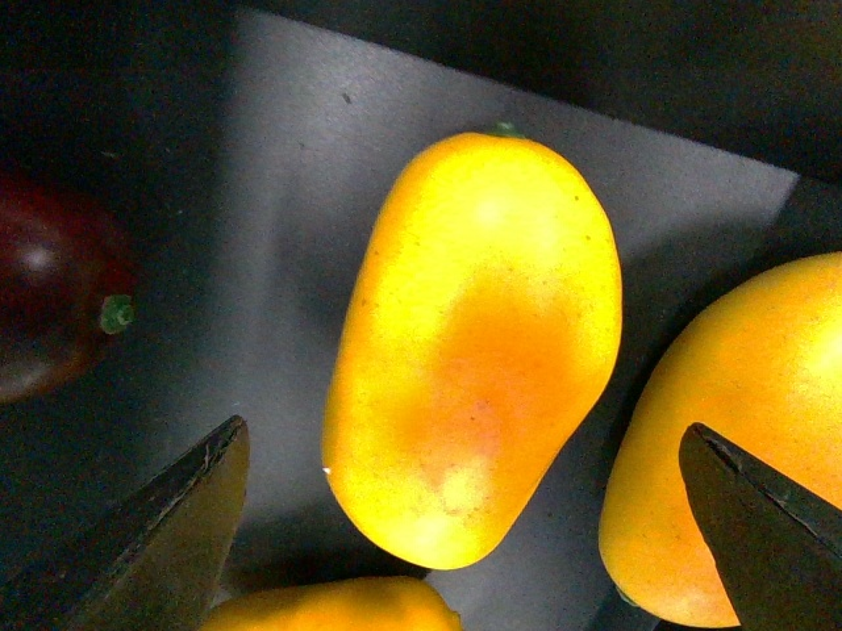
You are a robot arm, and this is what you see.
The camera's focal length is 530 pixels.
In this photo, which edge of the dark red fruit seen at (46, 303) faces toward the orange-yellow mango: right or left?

Right

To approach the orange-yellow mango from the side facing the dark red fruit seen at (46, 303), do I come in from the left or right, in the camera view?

Left

